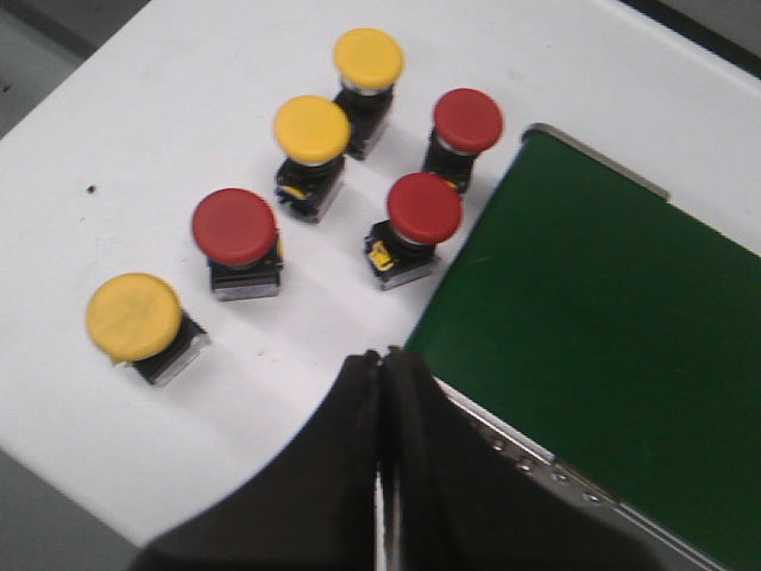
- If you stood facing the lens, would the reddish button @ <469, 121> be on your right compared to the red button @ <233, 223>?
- no
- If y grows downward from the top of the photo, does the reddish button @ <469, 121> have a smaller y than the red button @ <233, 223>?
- yes
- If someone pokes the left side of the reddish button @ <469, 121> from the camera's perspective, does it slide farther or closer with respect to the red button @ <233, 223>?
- farther
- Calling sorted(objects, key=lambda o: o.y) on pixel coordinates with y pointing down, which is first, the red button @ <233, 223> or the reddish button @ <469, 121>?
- the reddish button
